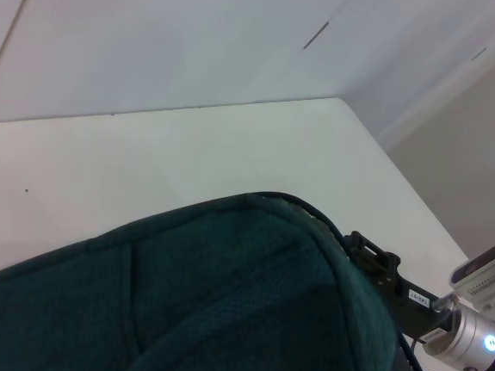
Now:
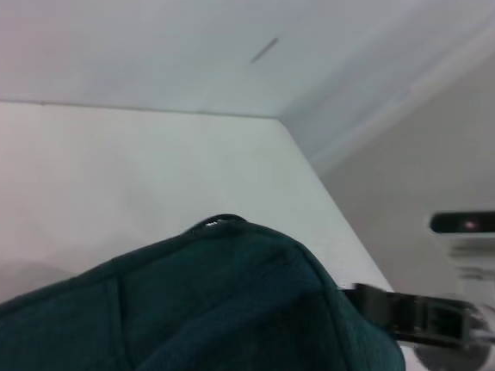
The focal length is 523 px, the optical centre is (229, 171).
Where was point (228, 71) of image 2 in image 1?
[280, 60]
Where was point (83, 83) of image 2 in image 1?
[143, 90]
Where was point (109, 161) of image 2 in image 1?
[173, 158]
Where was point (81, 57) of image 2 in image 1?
[138, 68]
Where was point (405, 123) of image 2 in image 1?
[481, 84]
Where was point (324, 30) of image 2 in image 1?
[374, 7]
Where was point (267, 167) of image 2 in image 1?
[328, 147]
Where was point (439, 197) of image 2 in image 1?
out of view
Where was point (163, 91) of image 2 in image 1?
[219, 87]
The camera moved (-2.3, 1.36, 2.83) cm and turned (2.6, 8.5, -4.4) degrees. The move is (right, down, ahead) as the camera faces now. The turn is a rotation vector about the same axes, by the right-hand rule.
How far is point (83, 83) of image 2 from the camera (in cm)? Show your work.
Same point in image 1: (143, 90)
Lens distortion: small
With the camera's turn undone = (143, 90) rotated by (-2.6, -8.5, 4.4) degrees = (67, 102)
Disparity in y = 102 - 83 = 19 px
Pixels from centre = 102 - 171 = -69 px
Depth = (focal length · move down - pixels from centre · move ahead) / disparity = (523 · 1.36 - (-69) · 2.83) / 19 = (711.28 - (-195.27)) / 19 = 906.55 / 19 = 47.7 cm
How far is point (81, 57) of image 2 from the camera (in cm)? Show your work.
Same point in image 1: (138, 68)
Lens distortion: small
With the camera's turn undone = (138, 68) rotated by (-2.6, -8.5, 4.4) degrees = (64, 79)
Disparity in y = 79 - 57 = 22 px
Pixels from centre = 79 - 171 = -92 px
Depth = (focal length · move down - pixels from centre · move ahead) / disparity = (523 · 1.36 - (-92) · 2.83) / 22 = (711.28 - (-260.36)) / 22 = 971.64 / 22 = 44.2 cm
